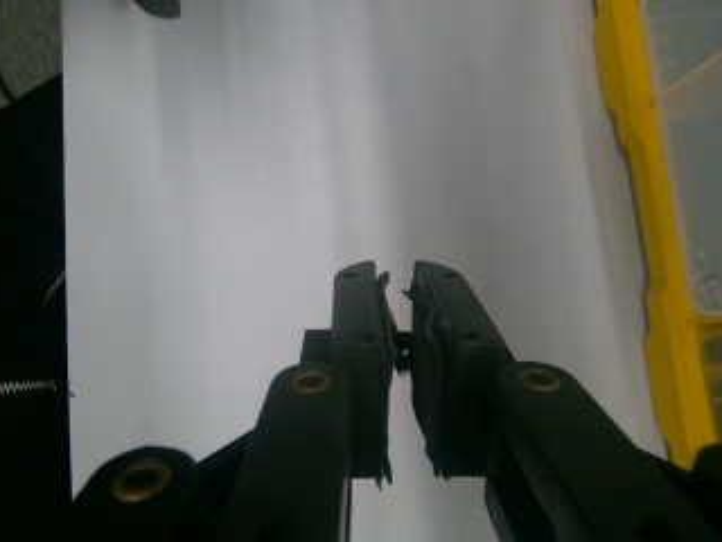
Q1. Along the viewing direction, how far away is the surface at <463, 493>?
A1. 26.2 cm.

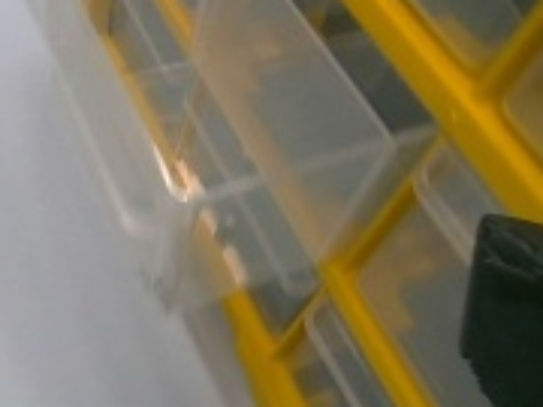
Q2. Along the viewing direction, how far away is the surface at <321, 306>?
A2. 26.6 cm.

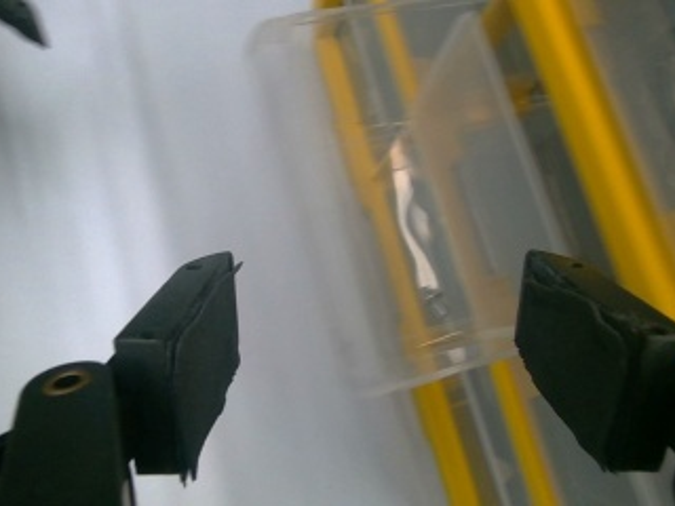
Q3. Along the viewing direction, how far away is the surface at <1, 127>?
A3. 31.0 cm.

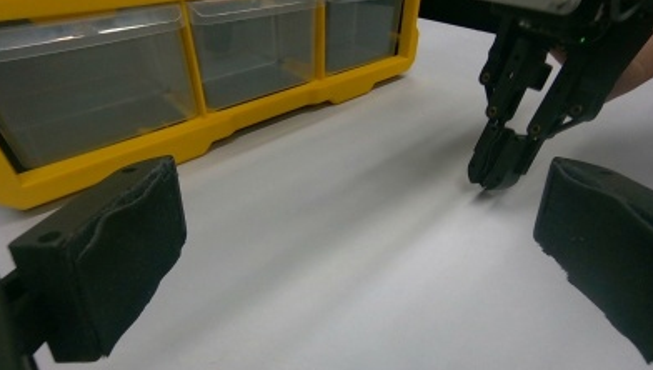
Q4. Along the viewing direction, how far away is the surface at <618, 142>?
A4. 30.9 cm.

